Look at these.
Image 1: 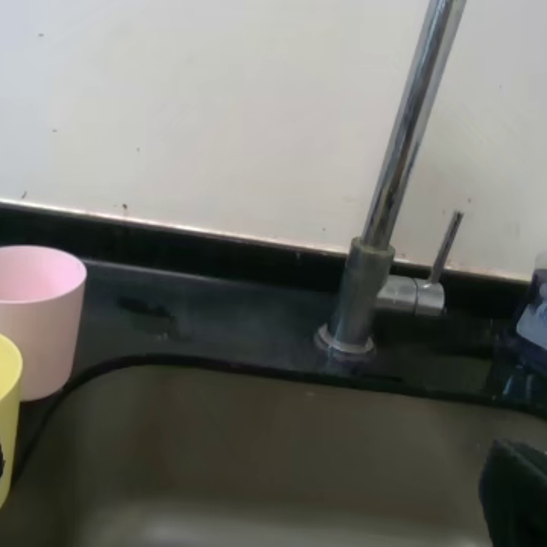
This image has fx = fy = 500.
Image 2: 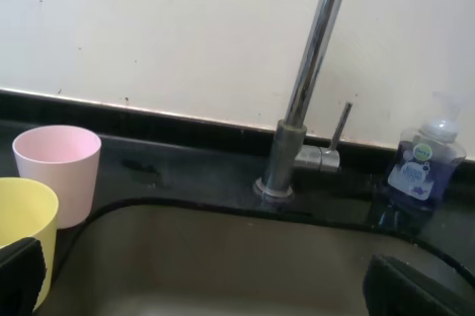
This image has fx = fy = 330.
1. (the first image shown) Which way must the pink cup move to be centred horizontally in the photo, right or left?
Right.
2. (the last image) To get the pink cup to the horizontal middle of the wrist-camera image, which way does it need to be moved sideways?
Right.
